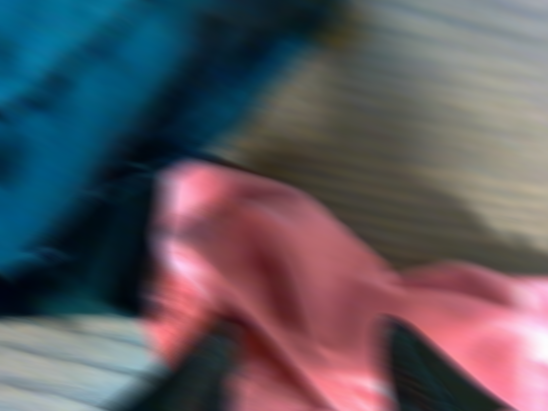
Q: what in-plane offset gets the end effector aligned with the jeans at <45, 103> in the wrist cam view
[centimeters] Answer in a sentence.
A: For the TCP to aim directly at the jeans at <45, 103>, the required in-plane correction is 3.9 centimeters left and 6.2 centimeters up.
